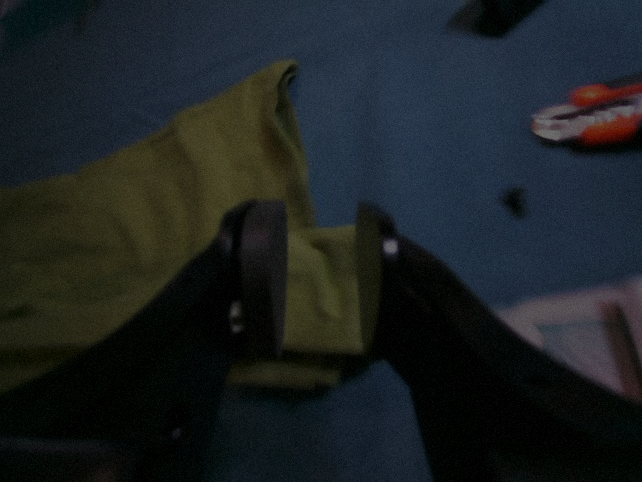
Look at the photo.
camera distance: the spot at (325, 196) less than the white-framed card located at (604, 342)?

no

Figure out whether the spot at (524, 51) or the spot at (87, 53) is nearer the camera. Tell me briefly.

The spot at (524, 51), it seems.

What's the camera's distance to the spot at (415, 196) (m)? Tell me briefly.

Approximately 0.222 metres.

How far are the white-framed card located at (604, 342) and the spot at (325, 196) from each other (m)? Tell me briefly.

Just about 0.167 metres.

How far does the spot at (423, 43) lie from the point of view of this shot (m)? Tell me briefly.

Roughly 0.245 metres.

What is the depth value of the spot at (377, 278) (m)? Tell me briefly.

Looks like 0.086 metres.

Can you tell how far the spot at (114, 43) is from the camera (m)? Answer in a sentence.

I'd estimate 0.381 metres.

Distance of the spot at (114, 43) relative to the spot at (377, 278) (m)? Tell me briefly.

~0.431 metres

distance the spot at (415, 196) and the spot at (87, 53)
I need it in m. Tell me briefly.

approx 0.398 metres

